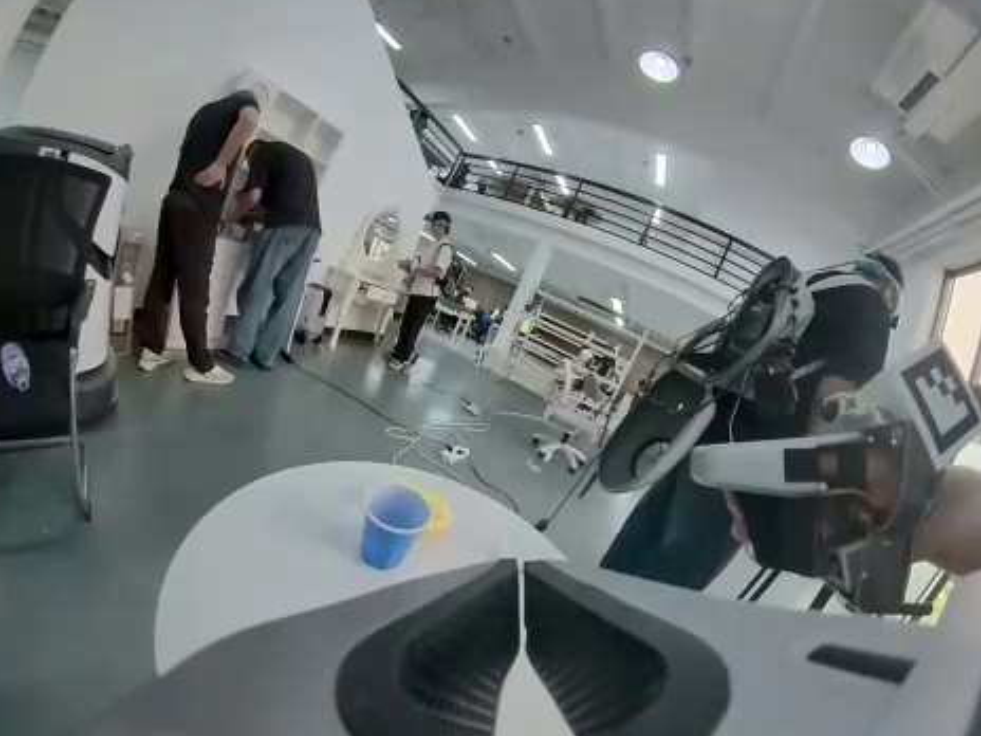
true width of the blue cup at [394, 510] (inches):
2.5
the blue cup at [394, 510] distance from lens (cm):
32.7
